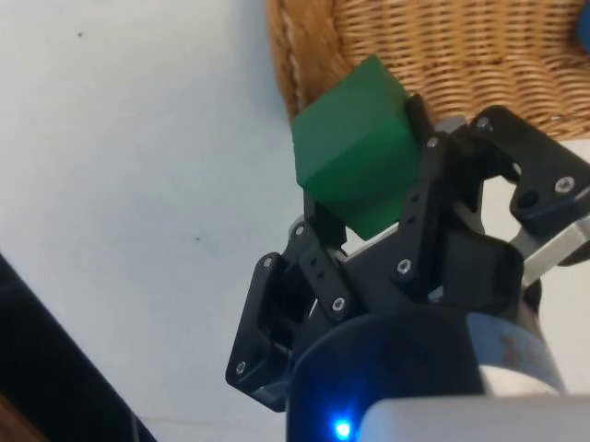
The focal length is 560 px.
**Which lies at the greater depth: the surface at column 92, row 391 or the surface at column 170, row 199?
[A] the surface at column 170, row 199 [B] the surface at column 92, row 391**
[B]

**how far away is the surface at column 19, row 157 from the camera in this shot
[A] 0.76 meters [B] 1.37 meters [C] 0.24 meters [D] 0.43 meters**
[D]

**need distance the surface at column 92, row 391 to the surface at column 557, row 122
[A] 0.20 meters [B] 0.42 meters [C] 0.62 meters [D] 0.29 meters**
[C]

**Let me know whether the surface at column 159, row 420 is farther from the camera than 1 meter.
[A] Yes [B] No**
[B]

